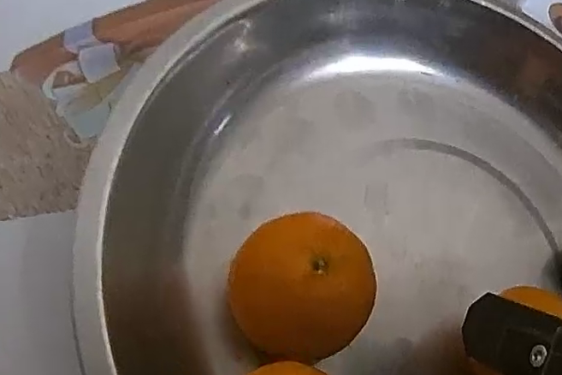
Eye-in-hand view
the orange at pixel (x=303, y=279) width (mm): 38
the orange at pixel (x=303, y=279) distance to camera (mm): 130
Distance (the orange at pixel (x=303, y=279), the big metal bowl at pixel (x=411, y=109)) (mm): 104
